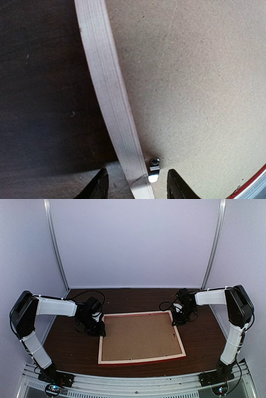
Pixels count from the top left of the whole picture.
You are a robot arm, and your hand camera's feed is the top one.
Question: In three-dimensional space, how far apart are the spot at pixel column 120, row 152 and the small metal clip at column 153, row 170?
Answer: roughly 4.2cm

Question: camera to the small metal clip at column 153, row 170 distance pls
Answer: roughly 10.3cm

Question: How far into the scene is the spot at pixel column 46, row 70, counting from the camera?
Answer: roughly 7.3cm

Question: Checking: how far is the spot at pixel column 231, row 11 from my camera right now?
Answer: roughly 8.6cm

